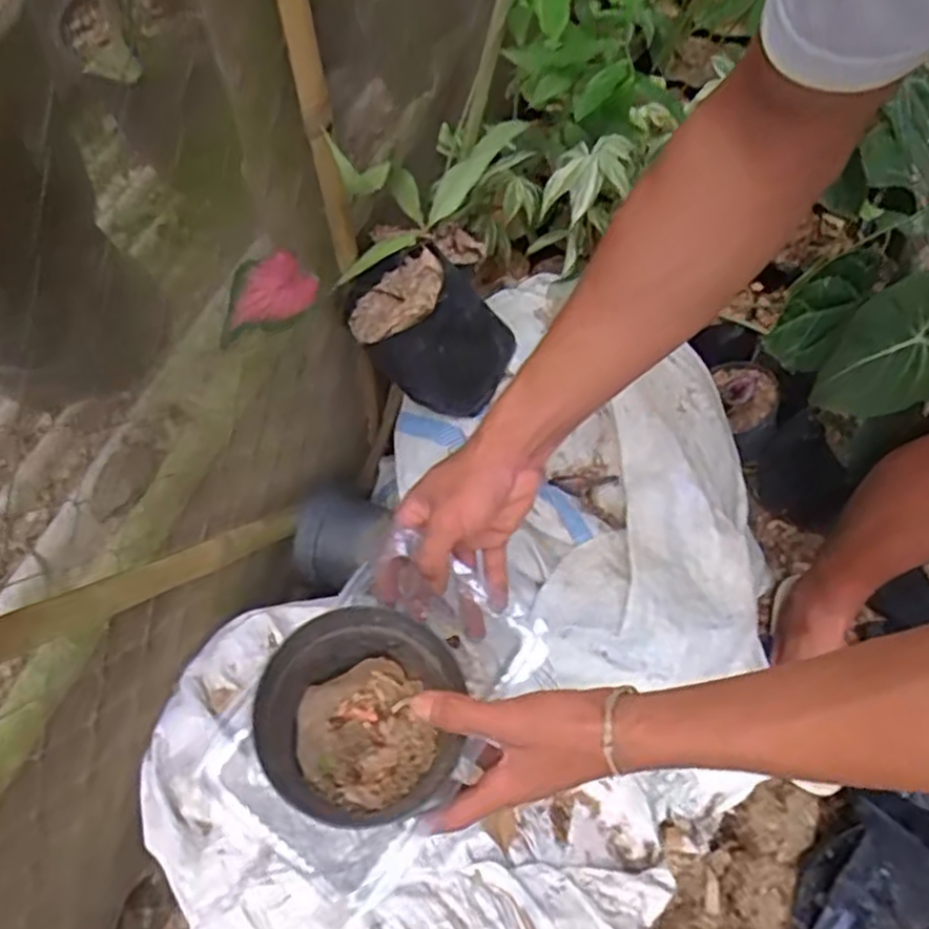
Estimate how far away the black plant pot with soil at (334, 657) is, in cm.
49.6
